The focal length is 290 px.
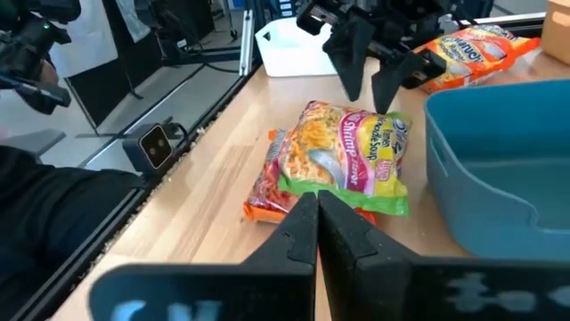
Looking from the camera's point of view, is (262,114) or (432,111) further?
(262,114)

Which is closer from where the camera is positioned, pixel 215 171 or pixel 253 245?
pixel 253 245

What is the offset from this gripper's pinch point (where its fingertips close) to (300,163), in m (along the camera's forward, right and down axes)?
(0.126, 0.002, -0.016)

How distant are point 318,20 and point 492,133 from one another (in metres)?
0.211

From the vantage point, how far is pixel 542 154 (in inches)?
10.72

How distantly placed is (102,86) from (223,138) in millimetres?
2543

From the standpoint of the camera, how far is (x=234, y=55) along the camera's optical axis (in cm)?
68.7

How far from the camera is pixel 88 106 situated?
228.8 centimetres

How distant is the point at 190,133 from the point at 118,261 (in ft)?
0.701

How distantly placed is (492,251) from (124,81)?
307.8 cm

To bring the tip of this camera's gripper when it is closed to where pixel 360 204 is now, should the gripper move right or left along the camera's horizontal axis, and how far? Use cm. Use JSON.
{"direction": "right", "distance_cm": 4.5}

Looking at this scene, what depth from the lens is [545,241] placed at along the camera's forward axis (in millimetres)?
164

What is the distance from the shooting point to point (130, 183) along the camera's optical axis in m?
0.342

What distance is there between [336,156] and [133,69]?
313.3 centimetres

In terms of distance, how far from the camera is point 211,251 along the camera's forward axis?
9.67 inches

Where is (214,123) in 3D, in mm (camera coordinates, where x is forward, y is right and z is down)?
(449, -110, -58)

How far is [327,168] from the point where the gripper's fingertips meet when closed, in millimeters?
121

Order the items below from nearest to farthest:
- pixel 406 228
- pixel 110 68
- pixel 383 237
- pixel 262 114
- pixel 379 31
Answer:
pixel 383 237
pixel 406 228
pixel 379 31
pixel 262 114
pixel 110 68

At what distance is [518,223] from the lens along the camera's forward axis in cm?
16.6

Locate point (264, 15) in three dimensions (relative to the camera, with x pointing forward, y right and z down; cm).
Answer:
(64.0, -4.5, -32.2)

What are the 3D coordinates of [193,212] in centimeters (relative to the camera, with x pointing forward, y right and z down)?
(29.2, -9.2, 5.2)

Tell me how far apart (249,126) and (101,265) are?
24.8cm

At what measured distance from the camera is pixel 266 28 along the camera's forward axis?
1.979ft

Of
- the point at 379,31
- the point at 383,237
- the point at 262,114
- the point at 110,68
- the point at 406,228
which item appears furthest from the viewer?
the point at 110,68

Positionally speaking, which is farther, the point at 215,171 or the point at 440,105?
the point at 215,171

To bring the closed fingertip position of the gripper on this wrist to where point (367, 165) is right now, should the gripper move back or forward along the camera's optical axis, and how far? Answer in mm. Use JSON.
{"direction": "forward", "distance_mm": 113}

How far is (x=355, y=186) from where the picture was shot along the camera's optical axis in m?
0.219
